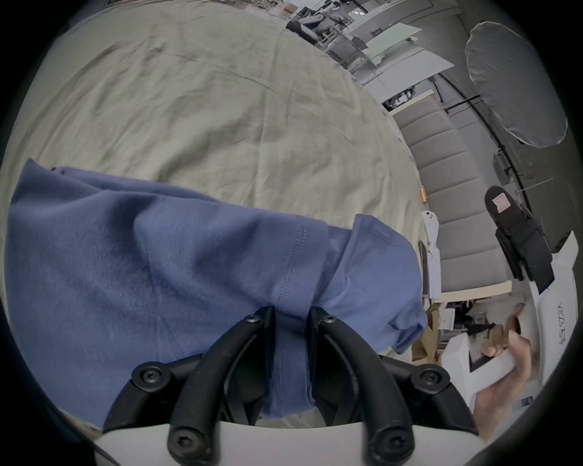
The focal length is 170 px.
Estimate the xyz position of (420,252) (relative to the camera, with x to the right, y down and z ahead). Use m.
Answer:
(0.365, 0.052, 0.400)

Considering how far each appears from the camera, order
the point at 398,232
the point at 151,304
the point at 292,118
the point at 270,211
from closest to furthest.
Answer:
1. the point at 151,304
2. the point at 270,211
3. the point at 292,118
4. the point at 398,232

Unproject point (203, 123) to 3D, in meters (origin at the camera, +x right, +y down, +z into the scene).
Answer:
(-0.075, -0.094, 0.115)

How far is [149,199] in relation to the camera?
0.081 meters

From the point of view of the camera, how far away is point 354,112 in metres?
0.355

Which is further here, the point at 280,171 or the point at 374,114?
the point at 374,114

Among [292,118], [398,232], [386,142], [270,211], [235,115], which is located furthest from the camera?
[386,142]

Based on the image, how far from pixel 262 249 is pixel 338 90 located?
0.480 m

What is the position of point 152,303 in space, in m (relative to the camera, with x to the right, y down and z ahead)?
(-0.082, 0.041, 0.075)

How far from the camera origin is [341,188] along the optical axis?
0.211 m

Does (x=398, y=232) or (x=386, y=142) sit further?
(x=386, y=142)

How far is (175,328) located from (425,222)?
2.412ft

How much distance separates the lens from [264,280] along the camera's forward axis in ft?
0.364

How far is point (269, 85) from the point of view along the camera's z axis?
0.180 m

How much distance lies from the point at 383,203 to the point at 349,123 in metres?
0.183

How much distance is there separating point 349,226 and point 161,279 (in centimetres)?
19.5

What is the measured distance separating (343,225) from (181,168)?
17.2cm

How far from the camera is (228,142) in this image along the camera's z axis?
0.418ft

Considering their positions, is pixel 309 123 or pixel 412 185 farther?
pixel 412 185

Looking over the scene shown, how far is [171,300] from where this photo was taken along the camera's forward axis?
0.270 ft

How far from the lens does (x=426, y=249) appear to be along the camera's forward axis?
17.54 inches

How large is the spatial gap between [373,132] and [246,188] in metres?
0.452

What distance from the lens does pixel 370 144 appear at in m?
0.344
